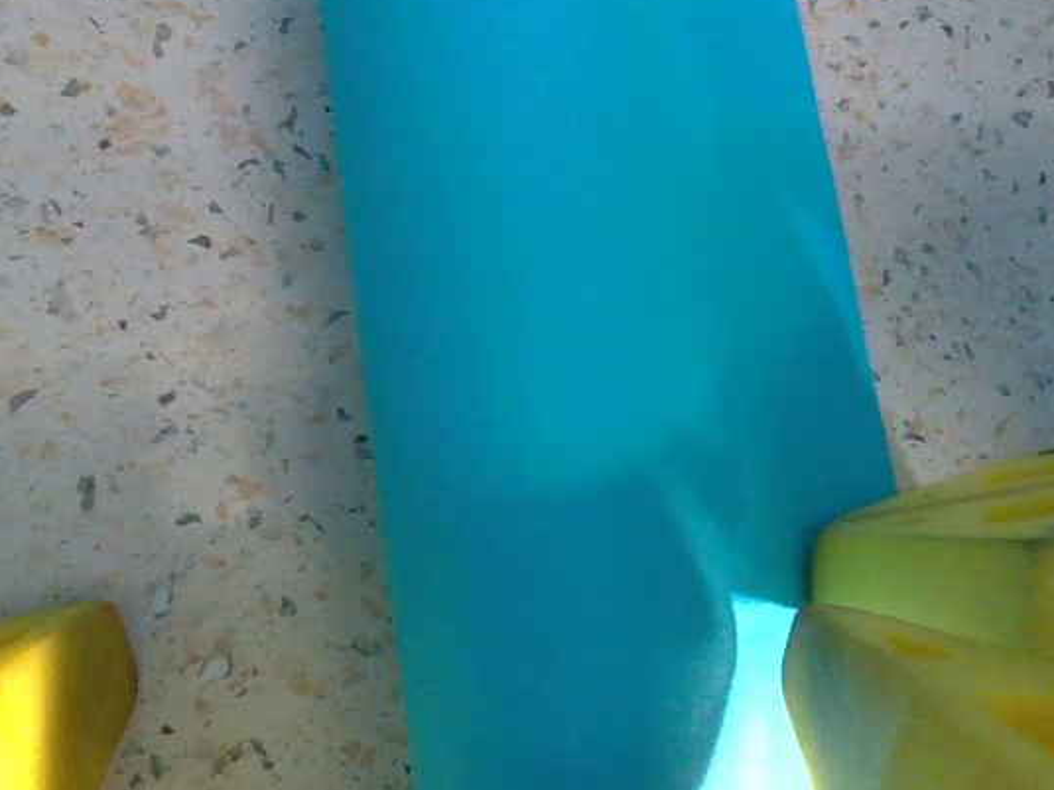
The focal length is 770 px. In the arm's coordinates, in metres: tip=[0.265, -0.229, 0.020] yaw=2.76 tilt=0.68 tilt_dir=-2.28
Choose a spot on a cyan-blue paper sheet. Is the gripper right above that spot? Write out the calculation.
Cyan-blue paper sheet: pixel (625, 418)
Spot straight below the gripper: (449, 645)
Offset right in the image ≈ 0.017 m
Offset up in the image ≈ 0.026 m
Image right, in the arm's axes = (cos(yaw), sin(yaw)) = (cos(2.76), sin(2.76)) = (-0.928, 0.372)
Image up, in the arm's axes = (-sin(yaw), cos(yaw)) = (-0.372, -0.928)
Move = offset right * image right + offset up * image up = 0.017 * (-0.928, 0.372) + 0.026 * (-0.372, -0.928) = (-0.025, -0.018) m
Goal = tip + move = (0.265, -0.229) + (-0.025, -0.018) = (0.240, -0.247) m
Length of the move = sqrt((-0.025)^2 + (-0.018)^2) = 0.031 m
Lined up (within 0.02 m)? 0.031 >= 0.02, so no
